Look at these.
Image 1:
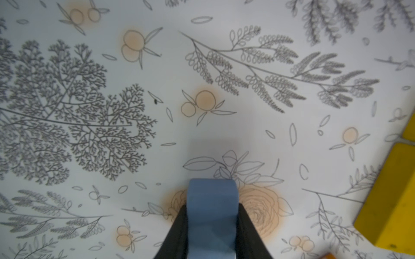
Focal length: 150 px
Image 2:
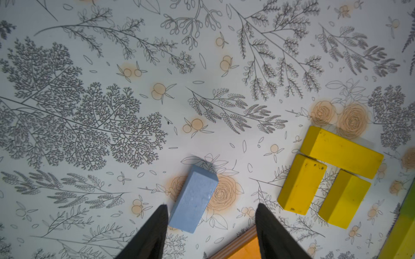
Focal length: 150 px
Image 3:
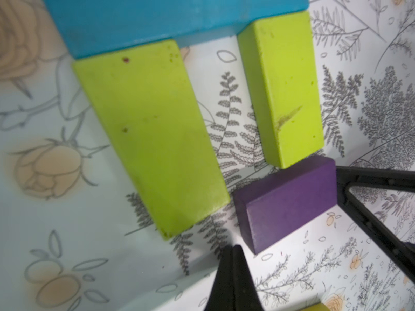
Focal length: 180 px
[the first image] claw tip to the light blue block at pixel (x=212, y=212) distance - 0.018 m
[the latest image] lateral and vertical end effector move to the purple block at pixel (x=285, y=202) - 0.028 m to the right / 0.028 m up
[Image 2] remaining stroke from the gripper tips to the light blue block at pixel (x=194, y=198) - 0.038 m
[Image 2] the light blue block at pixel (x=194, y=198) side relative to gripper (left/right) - Left
